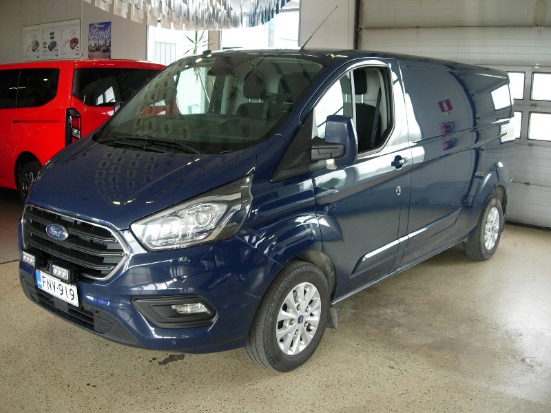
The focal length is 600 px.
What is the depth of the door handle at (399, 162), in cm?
441.1
